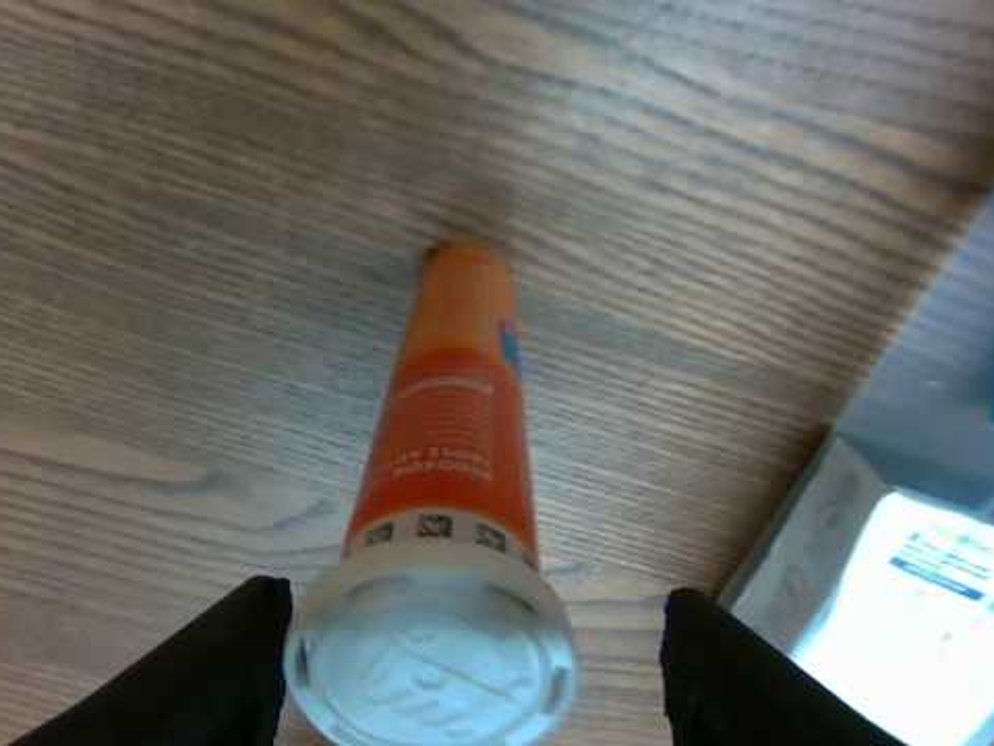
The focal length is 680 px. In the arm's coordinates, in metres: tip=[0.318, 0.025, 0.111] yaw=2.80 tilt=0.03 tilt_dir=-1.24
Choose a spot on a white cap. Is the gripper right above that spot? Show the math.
White cap: at (427, 651)
Where the gripper would land: (467, 613)
Error right in the image ≈ -0.005 m
Error up in the image ≈ 0.008 m (measured parallel to the ground, though from here the point appears below the landing spot)
Image right, in the arm's axes = (cos(yaw), sin(yaw)) = (cos(2.80), sin(2.80)) = (-0.942, 0.335)
Image up, in the arm's axes = (-sin(yaw), cos(yaw)) = (-0.335, -0.942)
Move = error right × image right + error up × image up = -0.005 × (-0.942, 0.335) + 0.008 × (-0.335, -0.942) = (0.002, -0.009) m
Goal = tip + move = (0.318, 0.025) + (0.002, -0.009) = (0.320, 0.016) m
Length of the move = √(0.002² + (-0.009)²) = 0.009 m
Lined up (within 0.02 m)? 0.009 < 0.02, so yes
